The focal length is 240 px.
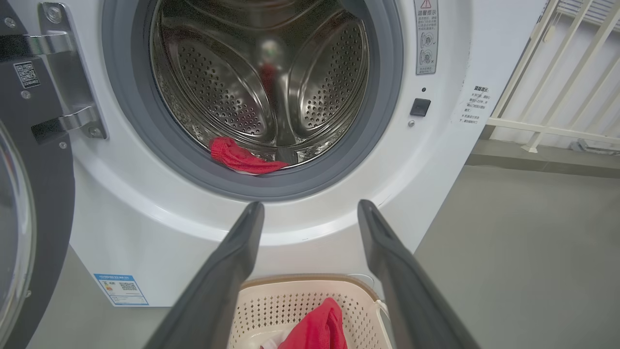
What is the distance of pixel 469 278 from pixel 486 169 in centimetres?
67.9

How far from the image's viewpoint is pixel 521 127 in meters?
1.085

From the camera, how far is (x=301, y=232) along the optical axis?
0.386 metres

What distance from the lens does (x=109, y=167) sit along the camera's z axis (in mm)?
296

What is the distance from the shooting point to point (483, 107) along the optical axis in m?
0.281

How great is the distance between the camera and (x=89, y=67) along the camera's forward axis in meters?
0.233

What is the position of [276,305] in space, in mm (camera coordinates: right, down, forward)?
(-64, 259, 448)

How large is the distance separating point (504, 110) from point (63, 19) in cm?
143.7

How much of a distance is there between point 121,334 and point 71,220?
0.306m

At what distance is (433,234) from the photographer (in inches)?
29.00

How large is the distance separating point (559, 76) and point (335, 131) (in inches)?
50.33

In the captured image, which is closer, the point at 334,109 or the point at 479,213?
the point at 334,109

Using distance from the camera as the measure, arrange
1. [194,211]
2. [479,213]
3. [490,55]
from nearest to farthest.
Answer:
[490,55] < [194,211] < [479,213]

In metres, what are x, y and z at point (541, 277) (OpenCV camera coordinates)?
(0.660, 0.307, 0.641)

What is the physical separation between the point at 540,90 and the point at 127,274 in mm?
1558

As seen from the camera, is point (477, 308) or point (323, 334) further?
point (477, 308)

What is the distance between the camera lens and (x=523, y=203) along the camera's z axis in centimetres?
90.2

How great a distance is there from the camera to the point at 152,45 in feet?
0.903

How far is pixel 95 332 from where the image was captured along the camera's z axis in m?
0.414

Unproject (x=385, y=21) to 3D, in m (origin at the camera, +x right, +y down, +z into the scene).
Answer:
(0.076, -0.149, 0.234)

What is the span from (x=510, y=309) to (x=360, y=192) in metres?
0.554

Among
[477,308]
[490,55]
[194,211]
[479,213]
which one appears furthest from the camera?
[479,213]

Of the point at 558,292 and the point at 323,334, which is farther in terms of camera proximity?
the point at 558,292
